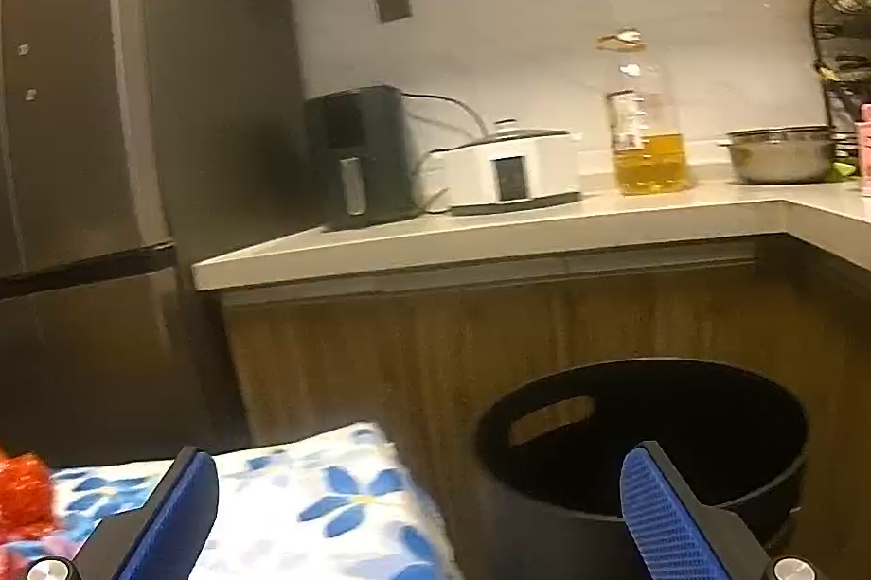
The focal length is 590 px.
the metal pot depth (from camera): 95.1 cm
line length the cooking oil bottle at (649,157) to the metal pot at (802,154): 32.6 cm
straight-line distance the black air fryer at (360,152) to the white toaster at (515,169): 34.7 cm
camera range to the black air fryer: 120.8 cm
